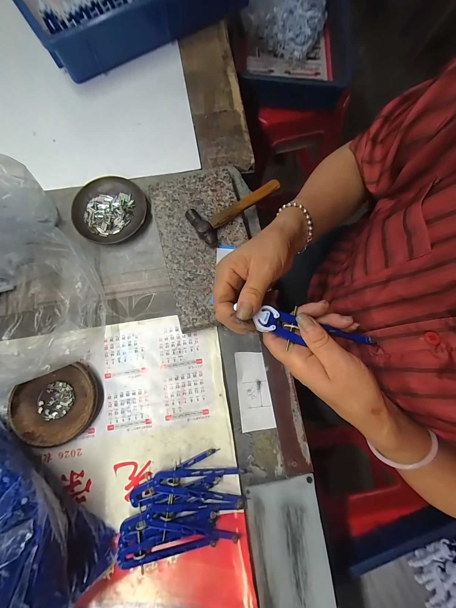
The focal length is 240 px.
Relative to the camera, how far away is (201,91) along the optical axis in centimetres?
46.8

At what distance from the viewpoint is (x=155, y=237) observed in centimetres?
39.9

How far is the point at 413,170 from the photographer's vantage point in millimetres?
234

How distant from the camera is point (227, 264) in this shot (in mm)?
242

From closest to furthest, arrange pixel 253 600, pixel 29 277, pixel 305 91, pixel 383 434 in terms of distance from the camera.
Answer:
pixel 383 434 < pixel 253 600 < pixel 29 277 < pixel 305 91

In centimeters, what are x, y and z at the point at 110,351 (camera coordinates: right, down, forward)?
(-17.7, 7.1, 36.3)

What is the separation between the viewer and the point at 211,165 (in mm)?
430

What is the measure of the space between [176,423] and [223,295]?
0.219 m

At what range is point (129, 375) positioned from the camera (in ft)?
1.171

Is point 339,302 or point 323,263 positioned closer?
point 339,302

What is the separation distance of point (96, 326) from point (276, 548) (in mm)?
384

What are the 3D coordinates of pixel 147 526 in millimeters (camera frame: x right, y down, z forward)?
(-101, 279, 304)

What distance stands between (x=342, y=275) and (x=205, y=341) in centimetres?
21.7

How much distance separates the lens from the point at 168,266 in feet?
1.201

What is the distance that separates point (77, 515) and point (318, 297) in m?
0.477

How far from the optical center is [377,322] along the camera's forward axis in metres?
0.258

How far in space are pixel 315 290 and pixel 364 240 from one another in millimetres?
173

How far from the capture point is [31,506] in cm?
25.4

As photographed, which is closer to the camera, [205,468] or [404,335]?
[404,335]

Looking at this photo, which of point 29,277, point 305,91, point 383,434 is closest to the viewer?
point 383,434

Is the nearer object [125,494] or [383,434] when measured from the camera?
[383,434]

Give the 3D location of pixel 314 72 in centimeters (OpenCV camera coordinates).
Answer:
(23.5, -62.6, 65.6)

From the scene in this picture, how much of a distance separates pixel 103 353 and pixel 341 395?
323 mm
